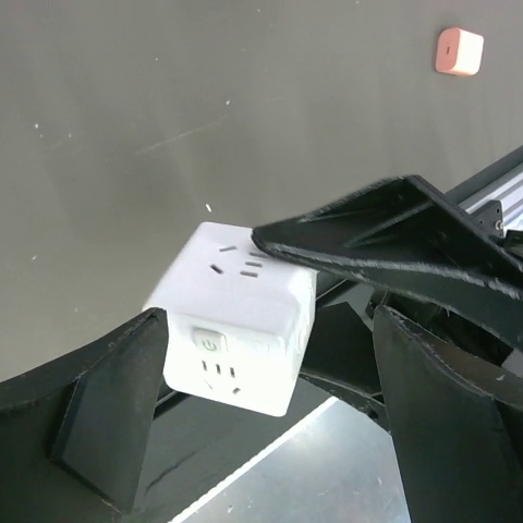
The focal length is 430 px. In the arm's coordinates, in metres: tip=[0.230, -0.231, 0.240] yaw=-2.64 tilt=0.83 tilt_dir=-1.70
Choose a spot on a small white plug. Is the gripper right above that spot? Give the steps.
Small white plug: pixel (240, 305)
Going straight down, the gripper lands at: (250, 306)
Gap right in the image: about -0.002 m
Gap up in the image: about -0.001 m
Image right, in the arm's axes = (cos(yaw), sin(yaw)) = (cos(-2.64), sin(-2.64)) = (-0.877, -0.481)
Image up, in the arm's axes = (-sin(yaw), cos(yaw)) = (0.481, -0.877)
Move = gap right * image right + gap up * image up = -0.002 * (-0.877, -0.481) + (-0.001) * (0.481, -0.877) = (0.001, 0.002) m
Target = tip + move = (0.230, -0.231) + (0.001, 0.002) = (0.231, -0.229) m
Length of the move = sqrt(0.001^2 + 0.002^2) = 0.002 m
Lined up (within 0.02 m)? 0.002 < 0.02, so yes
